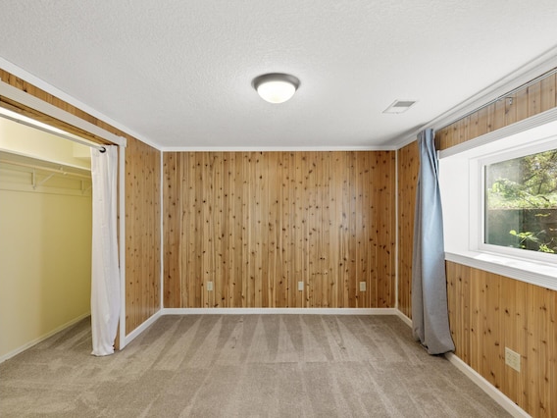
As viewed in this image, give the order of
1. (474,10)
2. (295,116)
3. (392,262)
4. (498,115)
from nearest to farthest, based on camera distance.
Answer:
(474,10) → (498,115) → (295,116) → (392,262)

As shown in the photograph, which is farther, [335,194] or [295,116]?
[335,194]

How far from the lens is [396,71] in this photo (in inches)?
79.5

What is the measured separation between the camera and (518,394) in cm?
218

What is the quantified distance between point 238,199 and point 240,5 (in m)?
3.11

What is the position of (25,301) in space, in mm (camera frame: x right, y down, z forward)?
(-2599, 955, 3140)

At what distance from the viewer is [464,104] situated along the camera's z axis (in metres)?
2.59

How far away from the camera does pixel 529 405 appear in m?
2.08

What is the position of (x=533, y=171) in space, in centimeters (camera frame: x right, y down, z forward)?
(206, -30, 252)

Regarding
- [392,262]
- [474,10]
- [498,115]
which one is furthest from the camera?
[392,262]

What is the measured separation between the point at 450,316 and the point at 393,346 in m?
0.67

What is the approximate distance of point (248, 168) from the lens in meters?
4.37

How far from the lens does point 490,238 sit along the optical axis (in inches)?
118

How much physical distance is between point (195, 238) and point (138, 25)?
319 centimetres

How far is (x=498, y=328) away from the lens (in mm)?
2387

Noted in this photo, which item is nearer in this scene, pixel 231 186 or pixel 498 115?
pixel 498 115

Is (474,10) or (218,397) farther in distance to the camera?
(218,397)

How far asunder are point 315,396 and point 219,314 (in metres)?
2.18

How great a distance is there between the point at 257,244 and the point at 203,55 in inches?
115

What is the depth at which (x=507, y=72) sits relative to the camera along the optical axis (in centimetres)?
205

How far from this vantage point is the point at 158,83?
218 centimetres

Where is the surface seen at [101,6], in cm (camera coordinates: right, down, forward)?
(-80, -91, 138)

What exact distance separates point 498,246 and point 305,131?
222 centimetres
